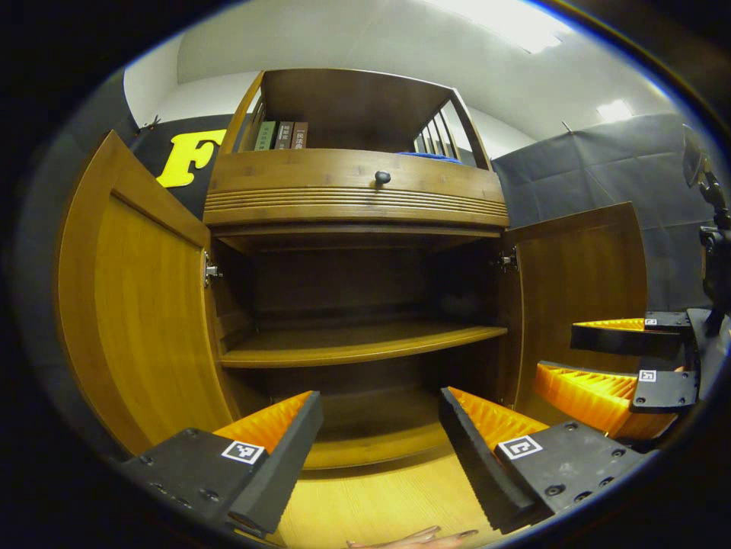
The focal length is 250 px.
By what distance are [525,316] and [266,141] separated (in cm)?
80.9

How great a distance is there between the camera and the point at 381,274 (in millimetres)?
742

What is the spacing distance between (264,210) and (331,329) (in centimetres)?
40.4

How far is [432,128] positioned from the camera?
772 mm

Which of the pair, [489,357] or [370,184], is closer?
[370,184]

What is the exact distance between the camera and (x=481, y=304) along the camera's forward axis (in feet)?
1.726

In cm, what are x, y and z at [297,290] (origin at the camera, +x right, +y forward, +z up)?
(-19.7, 68.1, -5.3)

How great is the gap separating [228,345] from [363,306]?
0.427 metres

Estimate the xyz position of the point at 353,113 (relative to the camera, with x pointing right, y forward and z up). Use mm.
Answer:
(-48, 670, 634)

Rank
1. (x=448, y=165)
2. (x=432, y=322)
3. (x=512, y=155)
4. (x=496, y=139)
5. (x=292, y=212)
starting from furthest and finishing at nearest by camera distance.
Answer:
(x=496, y=139) > (x=512, y=155) > (x=432, y=322) > (x=448, y=165) > (x=292, y=212)

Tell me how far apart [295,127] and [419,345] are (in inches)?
29.15

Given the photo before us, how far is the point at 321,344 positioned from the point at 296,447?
367mm

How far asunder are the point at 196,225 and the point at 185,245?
0.135ft

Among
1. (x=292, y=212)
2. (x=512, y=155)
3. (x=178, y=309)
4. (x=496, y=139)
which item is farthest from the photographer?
(x=496, y=139)

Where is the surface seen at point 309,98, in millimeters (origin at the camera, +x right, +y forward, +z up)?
(-186, 570, 638)

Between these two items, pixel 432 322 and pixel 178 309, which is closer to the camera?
pixel 178 309

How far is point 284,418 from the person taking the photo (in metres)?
0.106

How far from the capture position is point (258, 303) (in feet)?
2.134

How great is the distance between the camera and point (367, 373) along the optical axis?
2.378 ft

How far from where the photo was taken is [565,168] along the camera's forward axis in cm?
80.8

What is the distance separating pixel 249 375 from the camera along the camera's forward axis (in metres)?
0.457

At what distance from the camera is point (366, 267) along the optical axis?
0.733 meters

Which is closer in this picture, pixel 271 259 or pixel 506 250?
pixel 506 250
